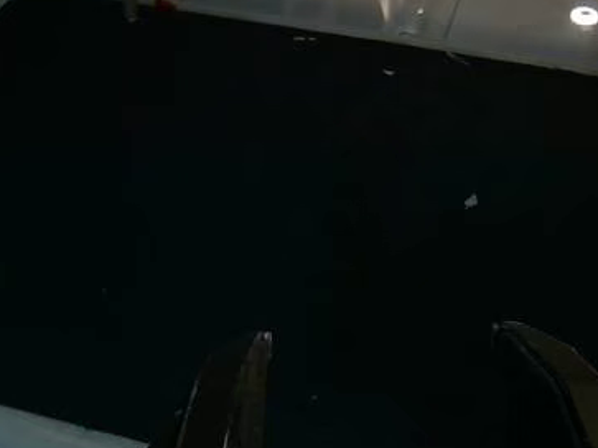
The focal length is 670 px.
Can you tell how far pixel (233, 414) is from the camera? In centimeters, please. approximately 8.2 cm
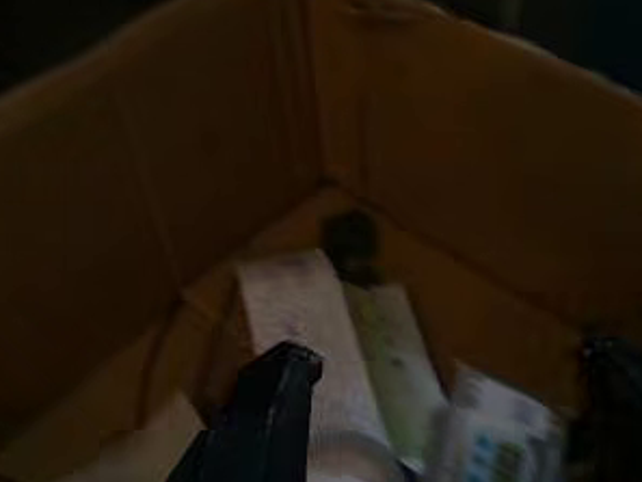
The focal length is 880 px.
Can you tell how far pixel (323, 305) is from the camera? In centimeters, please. approximately 50.3 cm
